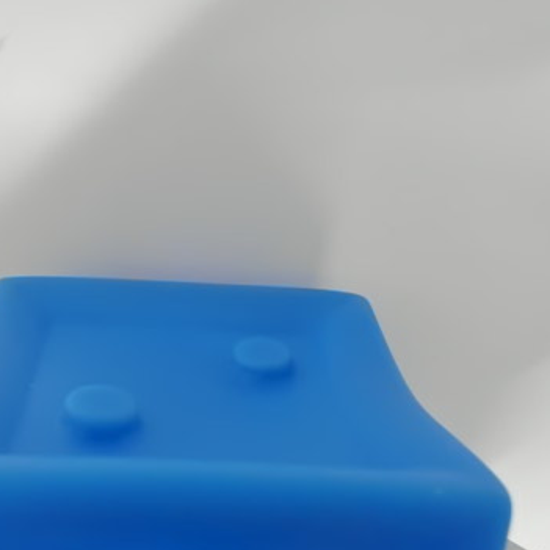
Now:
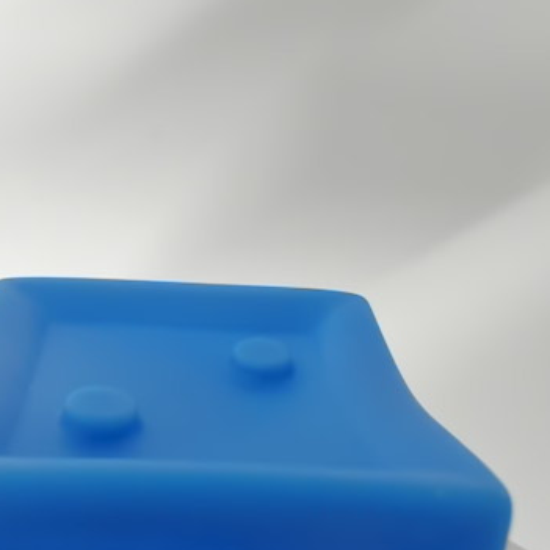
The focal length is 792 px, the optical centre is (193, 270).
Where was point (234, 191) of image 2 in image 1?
[172, 129]
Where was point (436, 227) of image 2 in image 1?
out of view
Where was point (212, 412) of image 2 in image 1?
moved
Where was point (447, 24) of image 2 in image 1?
out of view
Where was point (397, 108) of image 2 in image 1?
out of view
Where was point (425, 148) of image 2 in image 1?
out of view
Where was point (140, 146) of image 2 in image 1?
out of view
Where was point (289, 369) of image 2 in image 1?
on the gripper
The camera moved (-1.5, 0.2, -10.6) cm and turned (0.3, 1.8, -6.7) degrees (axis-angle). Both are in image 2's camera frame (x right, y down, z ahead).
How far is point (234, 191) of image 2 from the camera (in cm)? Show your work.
In image 1: (172, 129)
Lens distortion: small
Corrected for the turn = (172, 129) rotated by (-0.3, -1.8, 6.7) degrees = (164, 130)
Parallax in x = 164 − 234 = -70 px
Pixels from centre = 164 − 193 = -29 px
Depth = (focal length × move right − pixels from centre × move ahead) / parallax = (792 × (-1.5) − (-29) × (-10.6)) / (-70) = (-1188 − 307.4) / (-70) = -1495.4 / (-70) = 21.4 cm
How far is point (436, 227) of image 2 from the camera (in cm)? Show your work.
In image 1: out of view, so can't triangulate
Depth by eye ≈ 22.1 cm
